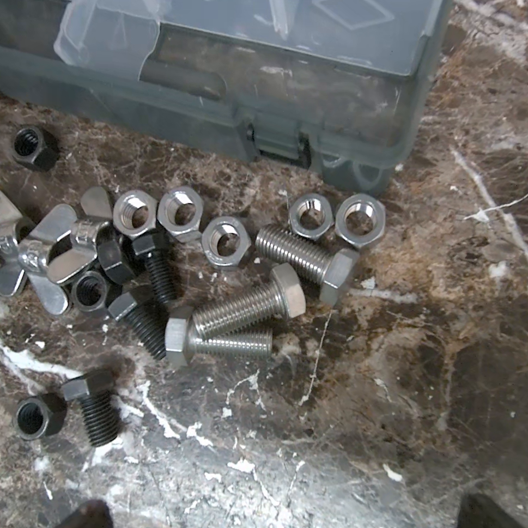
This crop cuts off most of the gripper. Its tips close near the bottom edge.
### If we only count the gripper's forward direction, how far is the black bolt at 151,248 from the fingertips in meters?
Looks like 0.114 meters.

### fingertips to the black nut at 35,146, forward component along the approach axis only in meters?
Roughly 0.168 meters ahead of the tips.

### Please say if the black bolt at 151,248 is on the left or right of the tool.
That's left.

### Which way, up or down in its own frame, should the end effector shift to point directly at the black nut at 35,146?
Shift up.

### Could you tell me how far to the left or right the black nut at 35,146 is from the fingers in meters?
0.143 meters left.

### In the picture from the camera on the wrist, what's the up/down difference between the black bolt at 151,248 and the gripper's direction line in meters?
Just 0.030 meters up.

